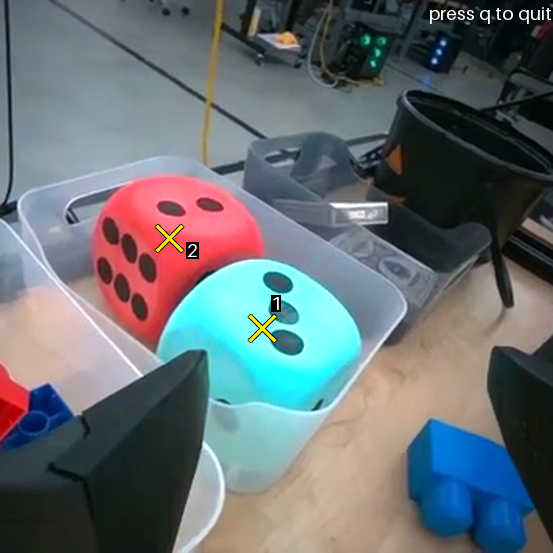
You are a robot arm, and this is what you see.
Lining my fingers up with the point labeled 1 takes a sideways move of 2.8 centimeters to the left.
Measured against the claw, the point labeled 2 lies left.
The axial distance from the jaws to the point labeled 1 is 12.1 centimeters.
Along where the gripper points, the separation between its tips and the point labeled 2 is 16.9 centimeters.
